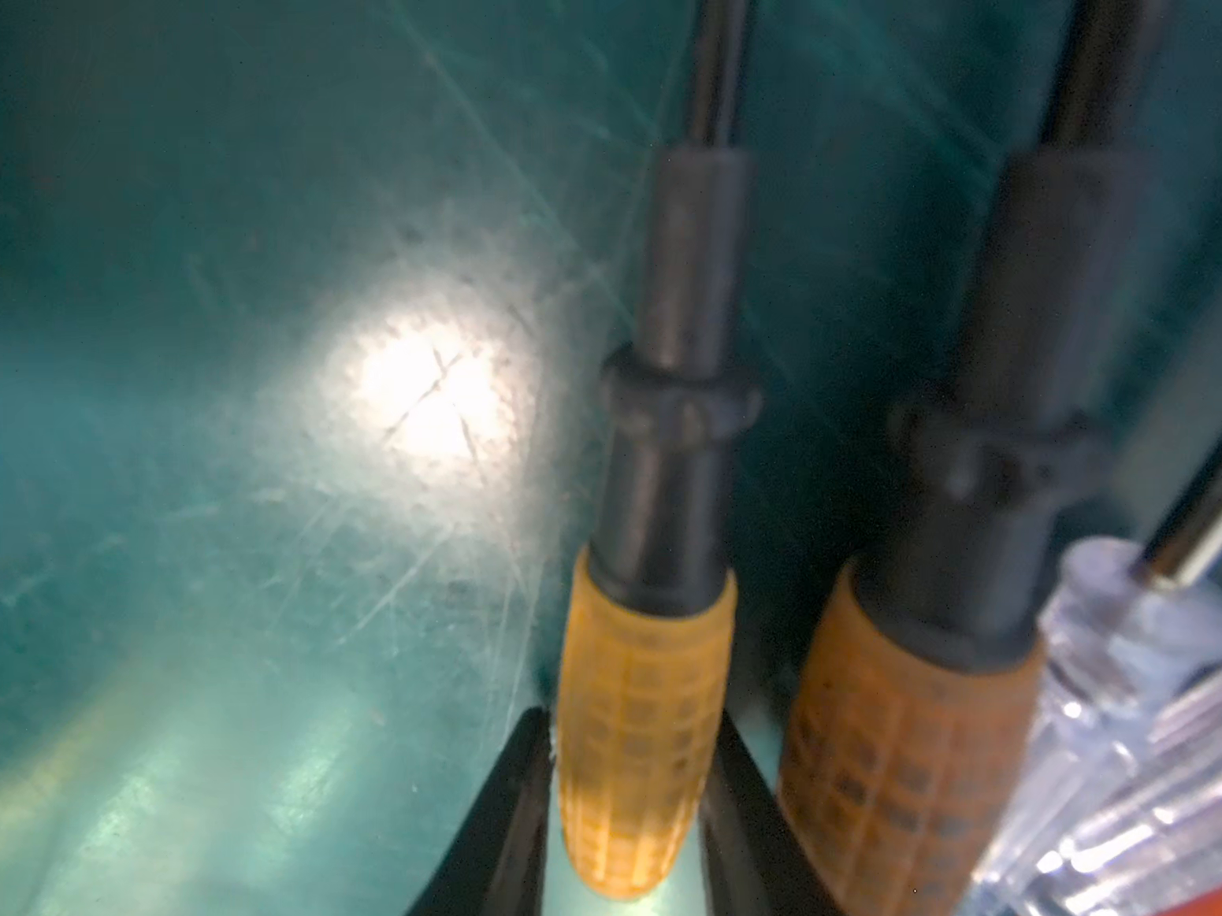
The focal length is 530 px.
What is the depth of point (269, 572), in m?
0.09
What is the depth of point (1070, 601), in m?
0.07
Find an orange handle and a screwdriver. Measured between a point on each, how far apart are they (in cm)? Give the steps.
Orange handle: at (605, 753), depth ≈ 7.2 cm
Screwdriver: at (910, 720), depth ≈ 5.9 cm
Difference across the image ≈ 3.6 cm
Depth difference = 7.2 - 5.9 = 1.3 cm
Total distance = sqrt(difference across the image^2 + depth difference^2) = sqrt(3.6^2 + 1.3^2) = 3.8 cm
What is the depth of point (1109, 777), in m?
0.07
